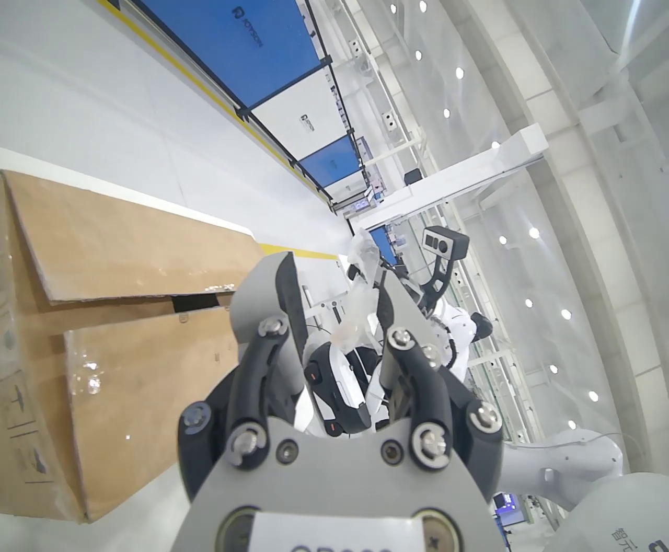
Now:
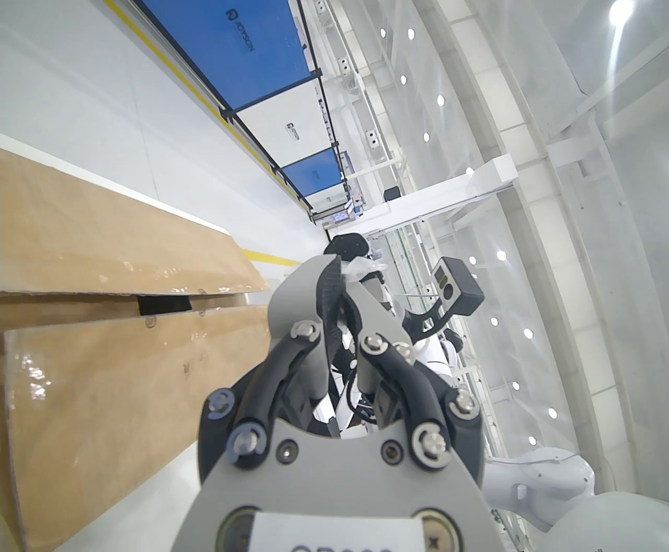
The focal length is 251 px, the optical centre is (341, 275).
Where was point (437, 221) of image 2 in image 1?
[462, 201]
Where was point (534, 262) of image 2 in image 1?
[570, 238]
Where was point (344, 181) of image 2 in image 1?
[362, 168]
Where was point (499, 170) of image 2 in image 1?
[528, 141]
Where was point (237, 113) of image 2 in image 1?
[252, 110]
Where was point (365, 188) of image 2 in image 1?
[385, 174]
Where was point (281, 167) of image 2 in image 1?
[298, 160]
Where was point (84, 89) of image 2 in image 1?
[108, 105]
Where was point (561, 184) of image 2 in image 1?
[595, 153]
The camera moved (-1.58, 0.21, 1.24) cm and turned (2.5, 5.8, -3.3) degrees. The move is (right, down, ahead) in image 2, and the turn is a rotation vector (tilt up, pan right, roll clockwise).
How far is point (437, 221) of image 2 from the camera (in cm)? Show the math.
Match in image 1: (462, 201)
Lens distortion: small
Without the rotation = (462, 201) rotated by (-2.5, -5.8, 3.3) degrees = (434, 222)
Parallax in x = 434 - 437 = -3 px, too small to triangulate
Depth: about 717.5 cm
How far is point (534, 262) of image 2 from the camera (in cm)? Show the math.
Match in image 1: (570, 238)
Lens distortion: too large to triangulate
Depth: about 485.0 cm
